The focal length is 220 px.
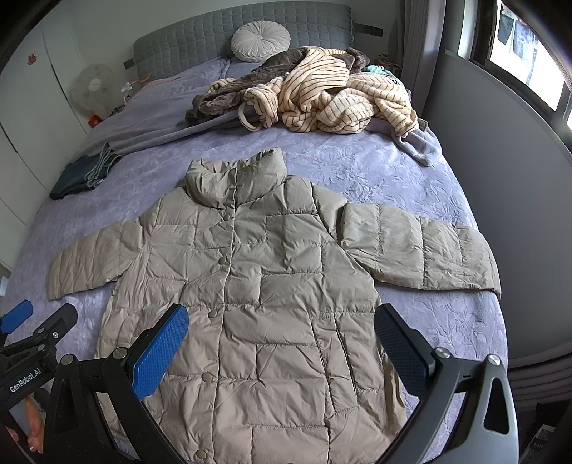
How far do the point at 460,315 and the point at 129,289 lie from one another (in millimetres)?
653

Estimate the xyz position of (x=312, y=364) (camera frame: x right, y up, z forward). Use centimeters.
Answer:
(4.5, -17.0, 26.8)

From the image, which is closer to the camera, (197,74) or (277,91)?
(277,91)

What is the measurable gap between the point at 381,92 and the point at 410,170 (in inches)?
10.31

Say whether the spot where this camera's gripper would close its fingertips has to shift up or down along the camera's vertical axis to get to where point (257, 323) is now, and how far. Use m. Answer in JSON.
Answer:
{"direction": "down", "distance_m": 0.082}

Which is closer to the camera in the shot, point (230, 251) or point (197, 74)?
point (230, 251)

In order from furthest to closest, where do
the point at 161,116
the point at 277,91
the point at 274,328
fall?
the point at 161,116
the point at 277,91
the point at 274,328

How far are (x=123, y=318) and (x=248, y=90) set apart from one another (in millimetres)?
653

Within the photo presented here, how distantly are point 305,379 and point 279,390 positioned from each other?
38 millimetres

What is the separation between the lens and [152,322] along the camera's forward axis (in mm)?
305

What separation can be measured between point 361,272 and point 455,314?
0.219 metres

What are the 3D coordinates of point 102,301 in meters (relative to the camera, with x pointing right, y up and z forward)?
(-0.408, -0.136, 0.368)

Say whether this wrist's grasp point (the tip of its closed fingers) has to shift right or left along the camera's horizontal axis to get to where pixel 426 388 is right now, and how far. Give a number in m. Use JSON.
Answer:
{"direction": "right", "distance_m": 0.051}

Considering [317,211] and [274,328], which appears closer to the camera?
[274,328]

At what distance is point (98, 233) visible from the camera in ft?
1.420

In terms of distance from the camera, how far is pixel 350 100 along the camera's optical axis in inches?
19.93

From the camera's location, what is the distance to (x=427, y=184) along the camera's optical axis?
44.9cm

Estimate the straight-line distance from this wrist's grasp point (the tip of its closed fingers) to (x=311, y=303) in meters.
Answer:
0.205

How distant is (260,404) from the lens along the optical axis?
233 millimetres

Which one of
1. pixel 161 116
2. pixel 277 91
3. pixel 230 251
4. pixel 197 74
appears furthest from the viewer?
pixel 197 74

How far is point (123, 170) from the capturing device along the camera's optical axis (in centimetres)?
60.1

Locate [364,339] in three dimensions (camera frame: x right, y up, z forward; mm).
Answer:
(125, -145, 286)

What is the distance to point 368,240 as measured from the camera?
370mm

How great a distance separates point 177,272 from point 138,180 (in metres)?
0.388

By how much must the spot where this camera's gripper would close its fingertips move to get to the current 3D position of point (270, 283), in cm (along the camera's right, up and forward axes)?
(-1.6, -2.9, 21.3)

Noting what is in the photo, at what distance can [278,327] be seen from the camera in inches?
11.89

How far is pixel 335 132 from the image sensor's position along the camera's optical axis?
581 millimetres
